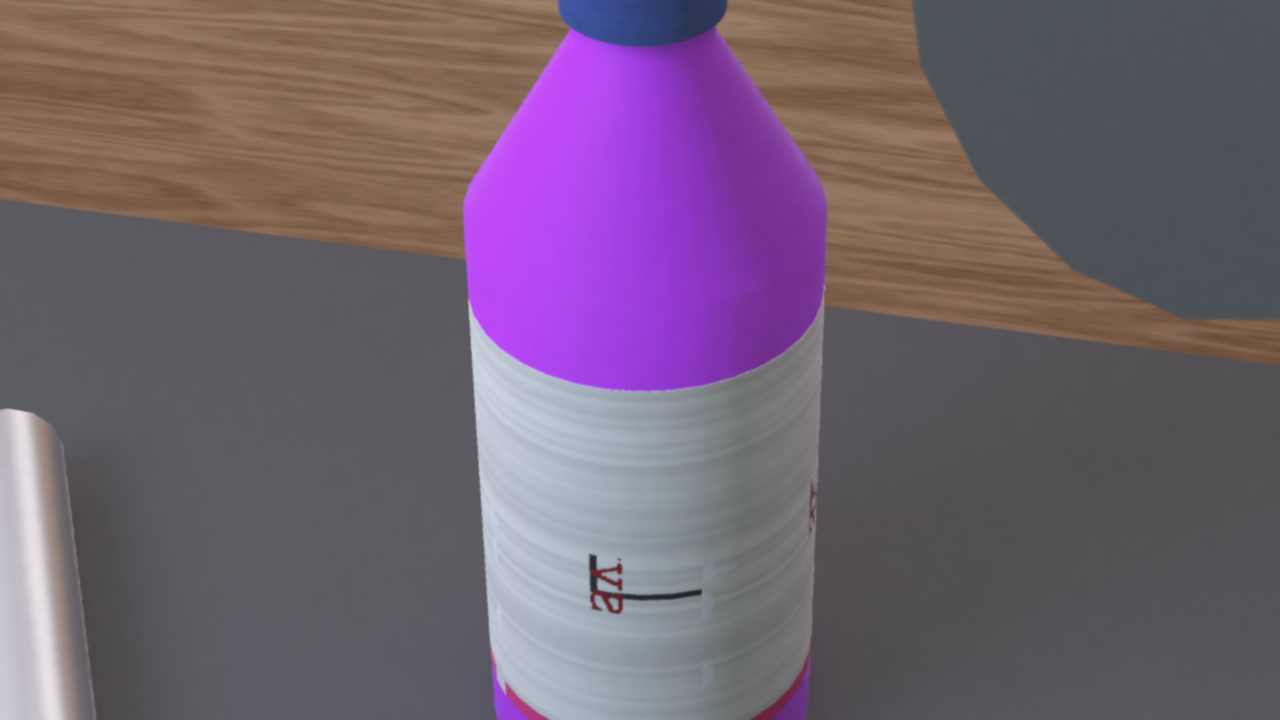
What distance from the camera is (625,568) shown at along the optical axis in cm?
48.8

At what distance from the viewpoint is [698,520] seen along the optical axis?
48.2 cm

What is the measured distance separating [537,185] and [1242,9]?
238 millimetres

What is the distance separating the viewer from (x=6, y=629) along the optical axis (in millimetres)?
534

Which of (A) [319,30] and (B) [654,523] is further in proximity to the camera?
(A) [319,30]

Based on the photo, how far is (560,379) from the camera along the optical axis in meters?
0.47

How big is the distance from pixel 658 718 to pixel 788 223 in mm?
111

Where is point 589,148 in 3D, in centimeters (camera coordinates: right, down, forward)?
(-0.9, -3.7, 45.0)

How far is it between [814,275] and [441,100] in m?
0.58

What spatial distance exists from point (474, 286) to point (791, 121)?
53.9cm

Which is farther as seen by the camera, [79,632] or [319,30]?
[319,30]

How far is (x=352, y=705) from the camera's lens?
1.813 ft

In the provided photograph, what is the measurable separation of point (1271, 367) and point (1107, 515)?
0.07m

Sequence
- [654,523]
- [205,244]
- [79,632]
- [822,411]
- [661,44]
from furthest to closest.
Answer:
[205,244] > [822,411] > [79,632] > [654,523] > [661,44]

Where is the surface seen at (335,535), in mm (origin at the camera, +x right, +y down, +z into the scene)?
(-71, 41, 597)

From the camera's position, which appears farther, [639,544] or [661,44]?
[639,544]

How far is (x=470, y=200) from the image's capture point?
0.48 metres

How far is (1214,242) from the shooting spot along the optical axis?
24.4 centimetres

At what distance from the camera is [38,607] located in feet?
1.77

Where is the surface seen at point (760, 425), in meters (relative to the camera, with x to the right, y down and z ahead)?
(0.022, 0.012, 0.476)

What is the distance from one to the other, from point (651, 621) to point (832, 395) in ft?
0.51

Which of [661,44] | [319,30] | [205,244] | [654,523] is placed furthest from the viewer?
[319,30]

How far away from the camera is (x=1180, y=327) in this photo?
1.01m
